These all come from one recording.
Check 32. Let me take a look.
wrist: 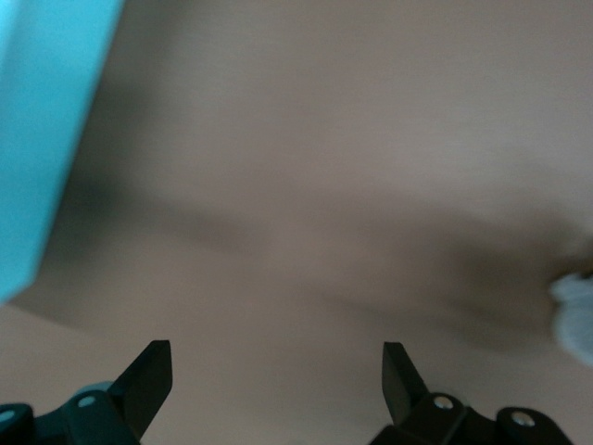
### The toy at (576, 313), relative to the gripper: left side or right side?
right

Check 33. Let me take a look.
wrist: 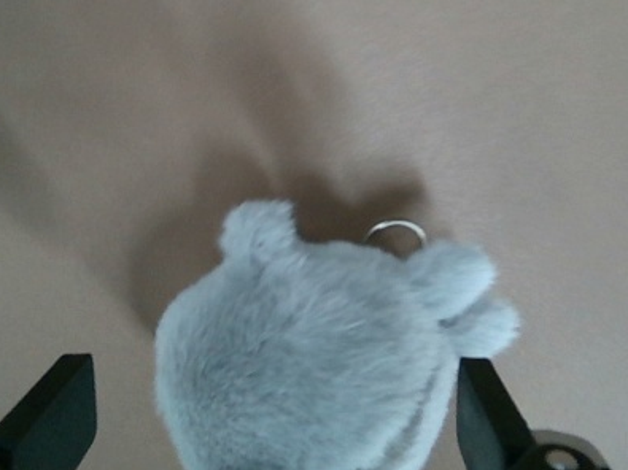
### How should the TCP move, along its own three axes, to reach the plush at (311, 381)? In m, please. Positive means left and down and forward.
[-0.009, -0.006, -0.006]

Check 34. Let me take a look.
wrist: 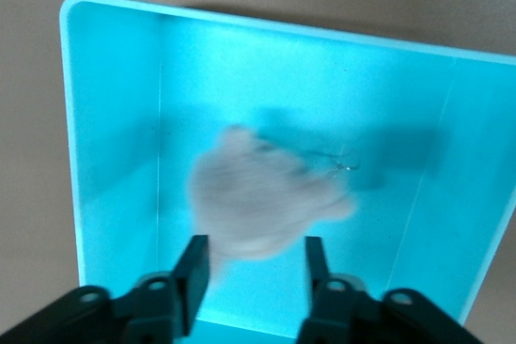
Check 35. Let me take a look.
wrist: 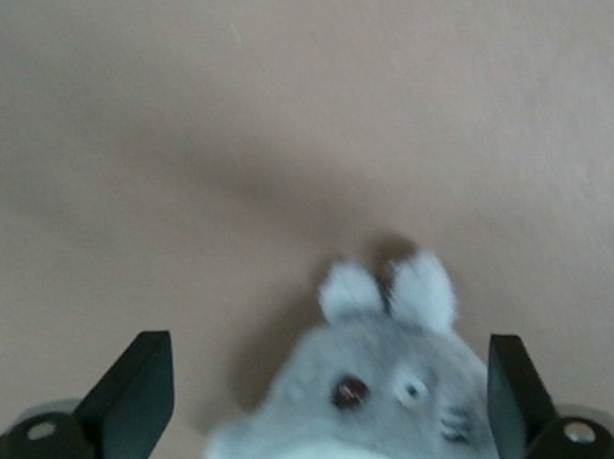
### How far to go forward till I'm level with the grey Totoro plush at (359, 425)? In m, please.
0.009

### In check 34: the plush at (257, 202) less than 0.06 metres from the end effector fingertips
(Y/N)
N.

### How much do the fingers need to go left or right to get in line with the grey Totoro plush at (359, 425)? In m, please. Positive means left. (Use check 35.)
-0.008

